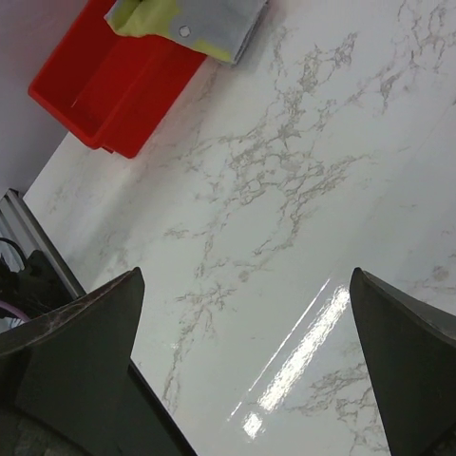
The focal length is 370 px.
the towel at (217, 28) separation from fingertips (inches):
17.4
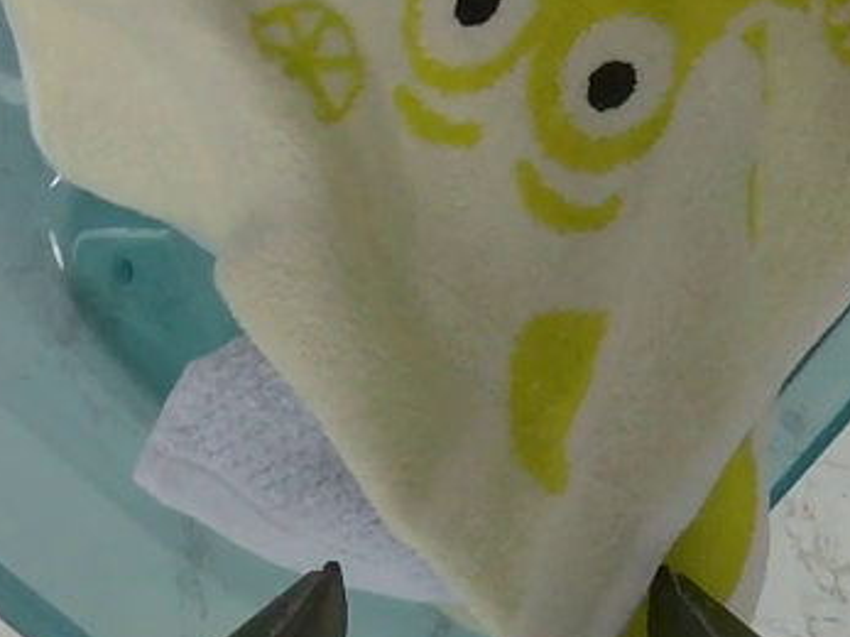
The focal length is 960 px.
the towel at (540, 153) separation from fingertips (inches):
3.1
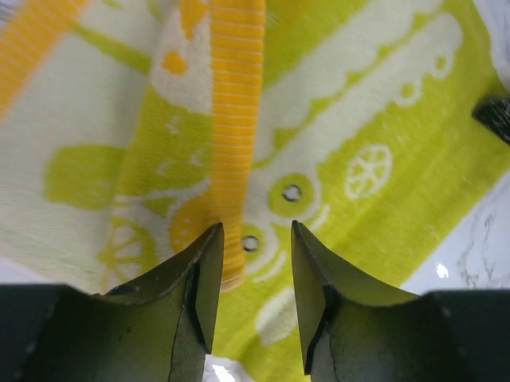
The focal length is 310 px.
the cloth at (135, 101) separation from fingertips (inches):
3.1
